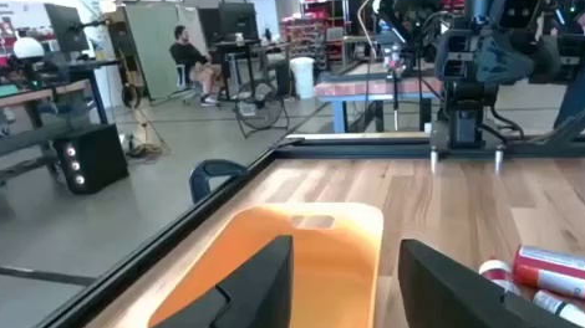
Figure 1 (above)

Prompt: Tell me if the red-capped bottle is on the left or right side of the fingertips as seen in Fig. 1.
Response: right

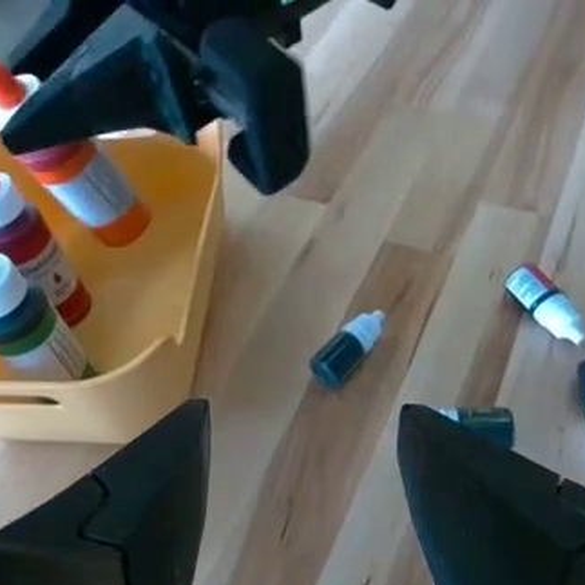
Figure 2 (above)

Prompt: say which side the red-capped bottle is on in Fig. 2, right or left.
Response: left

